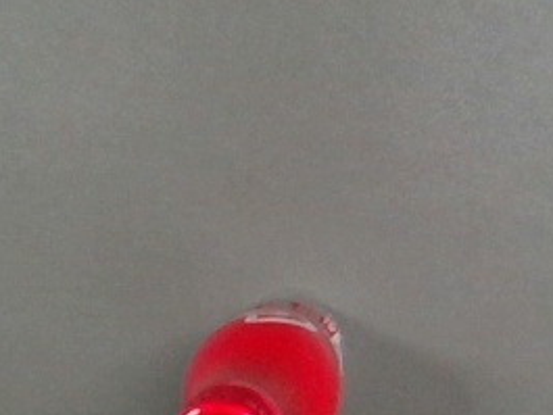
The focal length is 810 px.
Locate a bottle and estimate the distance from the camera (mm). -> x=255, y=405, 192 mm
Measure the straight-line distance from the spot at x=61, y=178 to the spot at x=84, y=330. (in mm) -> 71 mm
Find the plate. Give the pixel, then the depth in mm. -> no plate in view
